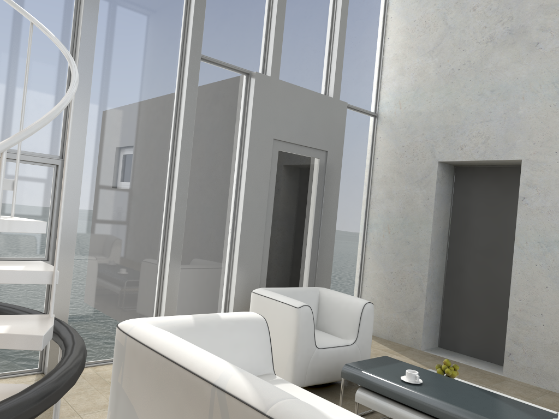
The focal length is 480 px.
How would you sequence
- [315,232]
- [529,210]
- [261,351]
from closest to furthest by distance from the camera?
[261,351] → [529,210] → [315,232]

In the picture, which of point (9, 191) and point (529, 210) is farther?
point (529, 210)

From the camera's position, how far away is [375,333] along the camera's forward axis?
582 centimetres

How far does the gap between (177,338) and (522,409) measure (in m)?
1.95

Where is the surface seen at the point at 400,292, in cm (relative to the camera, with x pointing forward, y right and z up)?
(560, 140, -96)

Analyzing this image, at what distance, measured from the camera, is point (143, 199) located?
4103mm

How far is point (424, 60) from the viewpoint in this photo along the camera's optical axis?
18.4ft

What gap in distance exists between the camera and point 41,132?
11.6 feet

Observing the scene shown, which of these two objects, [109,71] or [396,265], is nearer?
[109,71]

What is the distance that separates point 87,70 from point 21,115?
116 cm

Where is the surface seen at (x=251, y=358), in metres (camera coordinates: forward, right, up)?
(2.90, -0.17, -0.89)

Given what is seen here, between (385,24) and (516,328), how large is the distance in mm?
3863

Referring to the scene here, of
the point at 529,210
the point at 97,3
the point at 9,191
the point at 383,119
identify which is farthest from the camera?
the point at 383,119

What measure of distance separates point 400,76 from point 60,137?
395 cm

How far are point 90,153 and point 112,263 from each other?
0.90 metres

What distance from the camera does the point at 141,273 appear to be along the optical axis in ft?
13.5

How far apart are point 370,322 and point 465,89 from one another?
9.25 feet

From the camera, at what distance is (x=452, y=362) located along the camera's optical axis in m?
4.98

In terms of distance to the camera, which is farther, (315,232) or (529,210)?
(315,232)

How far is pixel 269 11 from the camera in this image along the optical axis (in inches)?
192

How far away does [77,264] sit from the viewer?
12.4 ft

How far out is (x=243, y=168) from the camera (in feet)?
15.4

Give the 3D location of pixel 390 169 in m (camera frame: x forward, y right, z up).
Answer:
(5.84, 1.34, 0.48)
